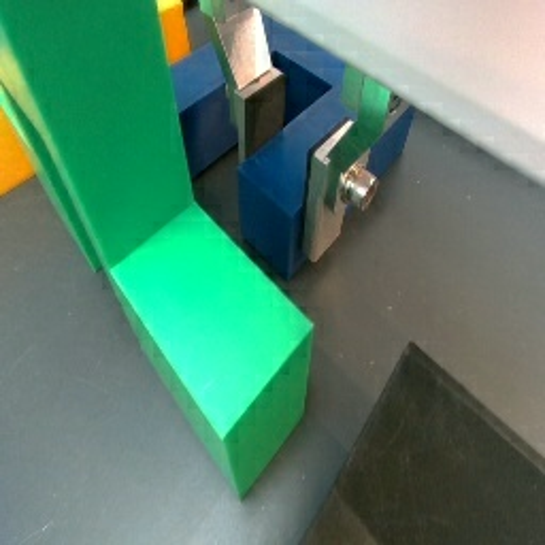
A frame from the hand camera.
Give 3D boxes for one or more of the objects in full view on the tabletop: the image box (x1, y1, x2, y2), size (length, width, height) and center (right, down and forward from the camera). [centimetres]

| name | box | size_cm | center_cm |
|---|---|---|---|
| green block | [111, 204, 313, 496] | [5.0, 3.0, 4.5] | [-1.7, 2.0, 10.4] |

